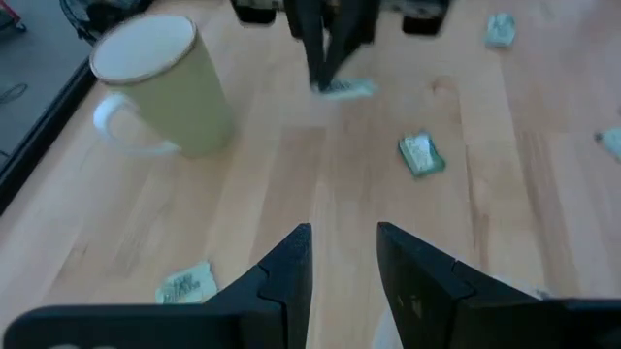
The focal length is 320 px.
If you start at the pale green packet seen at column 425, row 163 and move toward the white mug seen at column 151, row 64 in the picture, do you go down or up?
1) down
2) up
Answer: 2
In the wrist camera image, does the pale green packet seen at column 425, row 163 need to be moved right or left to be at the white mug seen at column 151, row 64?
1) right
2) left
Answer: 2
Would the fingertips go beyond being level with the white mug seen at column 151, row 64 if the gripper moved 30 centimeters the way it points?
1) No
2) Yes
Answer: 2
